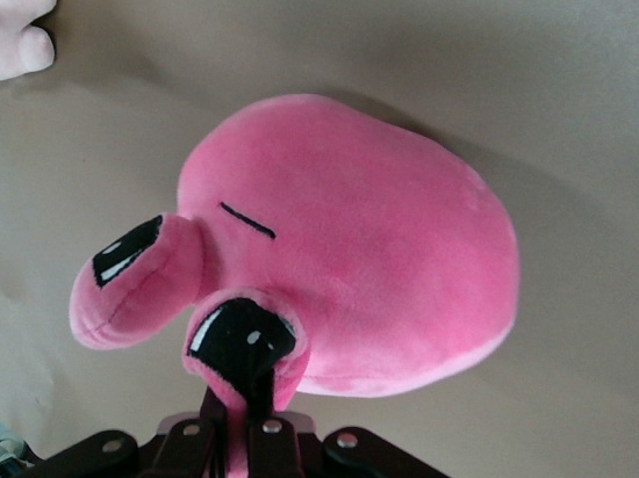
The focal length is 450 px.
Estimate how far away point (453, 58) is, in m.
0.27
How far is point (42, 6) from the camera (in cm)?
38.1
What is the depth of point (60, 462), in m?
0.10
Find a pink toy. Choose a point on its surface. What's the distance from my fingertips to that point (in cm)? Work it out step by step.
Where the fingertips would meet: pixel (242, 391), depth ≈ 16.4 cm
Pink toy: pixel (340, 252), depth ≈ 16.7 cm
Ahead = object depth − fingertip depth = 16.7 − 16.4 = 0.3 cm
Right of the fingertips ≈ 3.6 cm
Down from the fingertips ≈ -5.1 cm
Straight-line distance = √(ahead² + right² + down²) = √(0.3² + 3.6² + (-5.1)²) = 6.2 cm
